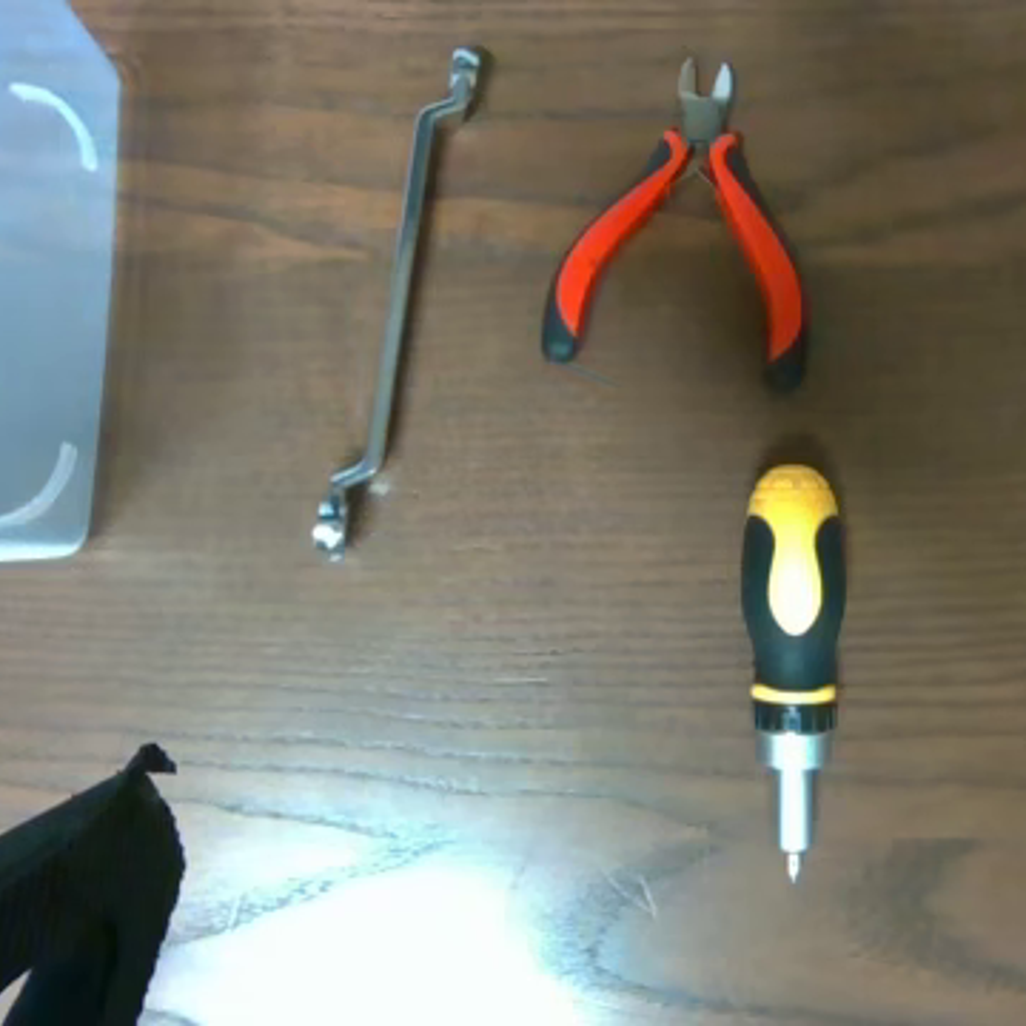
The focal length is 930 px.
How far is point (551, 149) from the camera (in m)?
0.299
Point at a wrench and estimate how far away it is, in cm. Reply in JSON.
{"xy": [463, 72], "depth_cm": 29.6}
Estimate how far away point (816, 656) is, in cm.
25.7
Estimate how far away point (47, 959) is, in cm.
7.8
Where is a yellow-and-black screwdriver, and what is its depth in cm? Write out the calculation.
Pixel: (793, 568)
Edge pixels: (792, 465), (792, 879)
Size in pixels = 879 - 465 = 414 px
Physical size: about 12.3 cm
Distance = focal length * physical size / size in pixels = 930 * 12.3 / 414 = 27.6 cm
